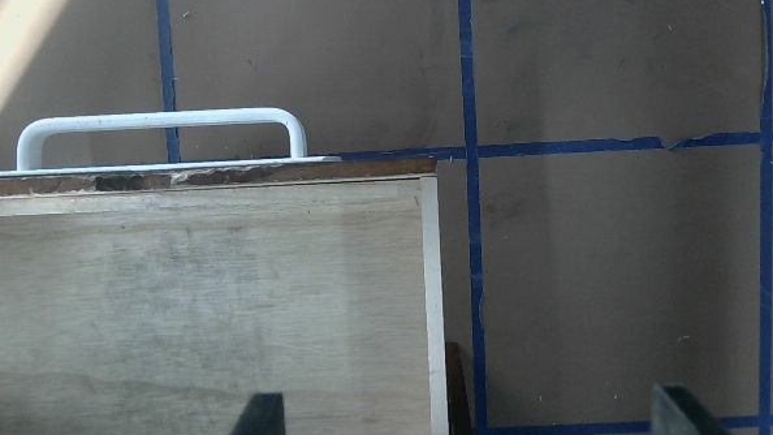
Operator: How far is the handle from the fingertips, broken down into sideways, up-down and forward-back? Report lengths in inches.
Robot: 9.1 in to the left, 2.7 in up and 7.6 in forward
